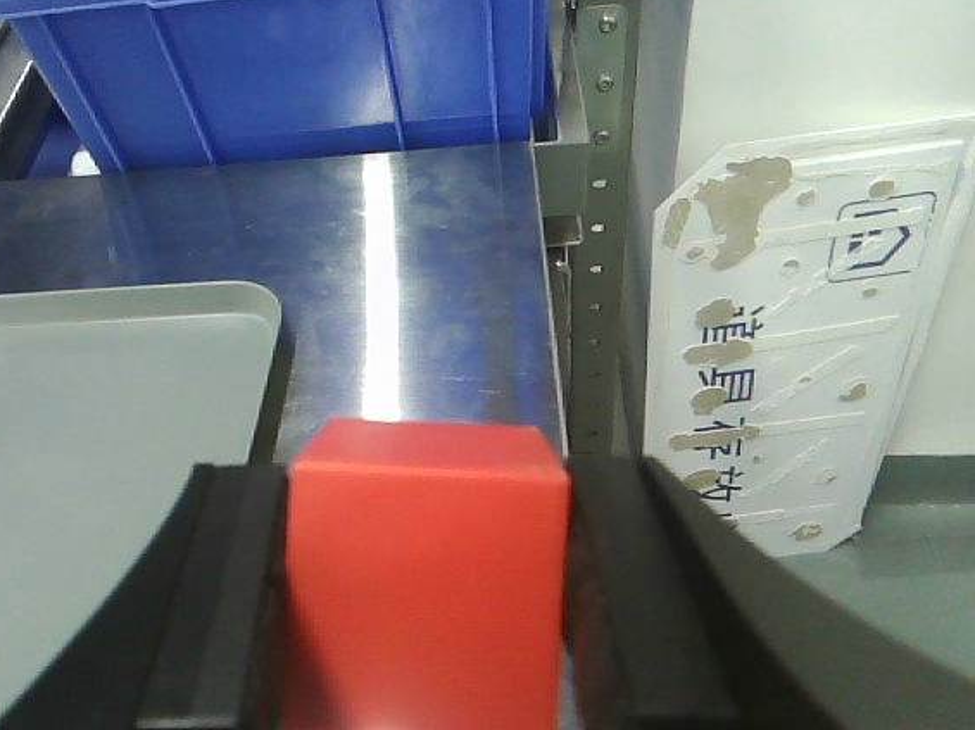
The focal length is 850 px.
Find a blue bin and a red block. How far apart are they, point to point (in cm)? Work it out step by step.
Blue bin: pixel (363, 26), depth: about 51.0 cm
Red block: pixel (425, 553), depth: about 9.9 cm
Offset across the image: about 18.9 cm
Depth offset = 51.0 - 9.9 = 41.1 cm
Total distance = sqrt(offset across the image^2 + depth offset^2) = sqrt(18.9^2 + 41.1^2) = 45.2 cm
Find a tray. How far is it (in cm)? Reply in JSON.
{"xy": [40, 420], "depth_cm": 42.6}
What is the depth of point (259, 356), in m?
0.435
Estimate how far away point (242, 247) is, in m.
0.519
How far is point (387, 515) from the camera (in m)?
0.098
